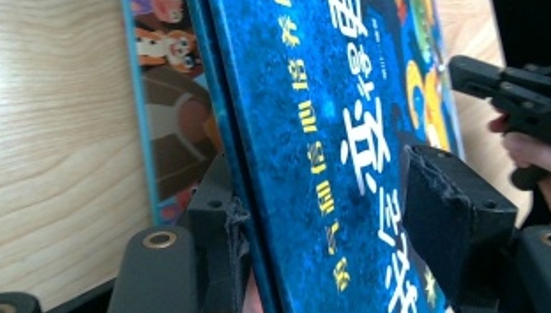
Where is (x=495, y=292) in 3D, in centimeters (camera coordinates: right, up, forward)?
(4.5, -2.8, 7.4)

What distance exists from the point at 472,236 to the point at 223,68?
0.062m

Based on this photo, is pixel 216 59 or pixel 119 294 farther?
pixel 216 59

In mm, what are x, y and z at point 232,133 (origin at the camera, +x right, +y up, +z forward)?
(-9, 5, 84)

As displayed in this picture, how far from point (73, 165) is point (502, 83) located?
0.989ft

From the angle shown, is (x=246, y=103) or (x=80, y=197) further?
(x=80, y=197)

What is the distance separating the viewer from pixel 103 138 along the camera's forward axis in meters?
0.165

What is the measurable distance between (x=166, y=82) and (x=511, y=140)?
0.916 ft

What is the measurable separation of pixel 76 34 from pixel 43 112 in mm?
35

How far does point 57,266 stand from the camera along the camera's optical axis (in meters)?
0.150

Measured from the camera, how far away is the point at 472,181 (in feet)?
0.270

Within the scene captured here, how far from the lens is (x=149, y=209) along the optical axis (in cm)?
17.5

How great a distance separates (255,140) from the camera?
0.084m

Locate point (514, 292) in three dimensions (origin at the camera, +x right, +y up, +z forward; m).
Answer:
(0.045, -0.026, 0.069)

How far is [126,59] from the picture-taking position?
6.87 inches

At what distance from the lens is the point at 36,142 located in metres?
0.150

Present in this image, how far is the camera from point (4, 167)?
14.3cm

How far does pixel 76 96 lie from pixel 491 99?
29.1 cm

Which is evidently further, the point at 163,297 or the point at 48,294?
the point at 48,294

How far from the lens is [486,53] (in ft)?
1.432

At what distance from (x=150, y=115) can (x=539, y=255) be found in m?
0.139

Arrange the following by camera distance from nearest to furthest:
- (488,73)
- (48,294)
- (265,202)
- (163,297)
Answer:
1. (163,297)
2. (265,202)
3. (48,294)
4. (488,73)

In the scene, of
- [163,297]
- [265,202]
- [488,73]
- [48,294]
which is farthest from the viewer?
[488,73]
